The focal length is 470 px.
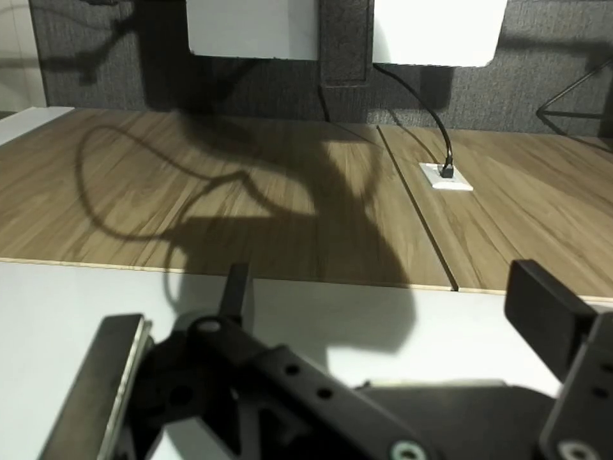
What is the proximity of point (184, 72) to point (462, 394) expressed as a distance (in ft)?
4.69

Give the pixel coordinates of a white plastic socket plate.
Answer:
(454, 184)

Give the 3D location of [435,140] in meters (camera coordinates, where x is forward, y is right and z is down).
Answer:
(1.280, 0.349, -0.244)

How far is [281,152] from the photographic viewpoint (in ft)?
3.75

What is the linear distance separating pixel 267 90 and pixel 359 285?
0.91m

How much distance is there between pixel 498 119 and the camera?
4.498 feet

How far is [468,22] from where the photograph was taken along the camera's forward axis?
44.1 centimetres

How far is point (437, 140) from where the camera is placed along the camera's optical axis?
1281 mm

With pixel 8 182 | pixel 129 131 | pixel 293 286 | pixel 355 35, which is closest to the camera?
pixel 355 35

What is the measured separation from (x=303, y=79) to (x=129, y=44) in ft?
1.68

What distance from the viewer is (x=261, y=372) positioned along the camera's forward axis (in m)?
0.09

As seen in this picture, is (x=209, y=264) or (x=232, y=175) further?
(x=232, y=175)

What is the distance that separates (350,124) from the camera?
140.9 centimetres

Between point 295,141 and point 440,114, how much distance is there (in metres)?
0.46

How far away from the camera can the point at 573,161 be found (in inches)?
45.89

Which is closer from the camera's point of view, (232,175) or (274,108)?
(232,175)

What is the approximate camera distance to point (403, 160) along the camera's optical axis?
1117mm

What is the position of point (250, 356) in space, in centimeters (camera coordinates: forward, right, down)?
(9.6, -1.2, 2.6)
